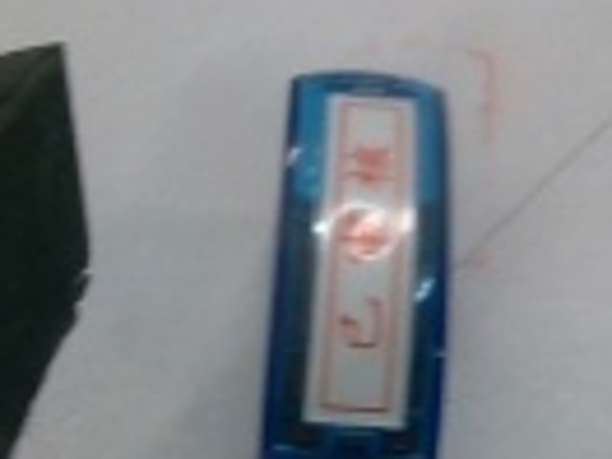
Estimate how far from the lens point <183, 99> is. 0.179 metres
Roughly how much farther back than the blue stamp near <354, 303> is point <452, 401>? 0.054 metres
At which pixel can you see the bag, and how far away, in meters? not found
